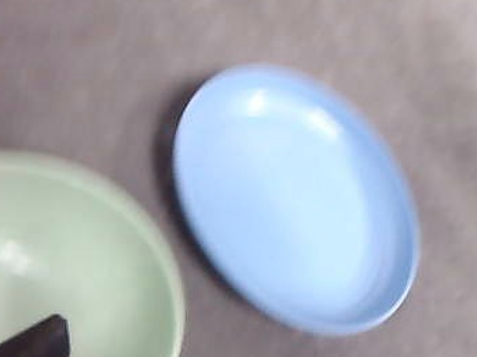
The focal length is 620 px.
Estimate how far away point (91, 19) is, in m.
0.416
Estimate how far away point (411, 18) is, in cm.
68.9
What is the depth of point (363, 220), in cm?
47.8
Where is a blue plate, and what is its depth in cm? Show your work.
Position in the image: (296, 199)
Opposite edges: (201, 88), (391, 312)
Size in pixels = √((391 - 201)² + (312 - 88)²) = 294 px
Physical size ≈ 19.7 cm
Depth = focal length · physical size / size in pixels = 620 · 19.7 / 294 = 41.5 cm
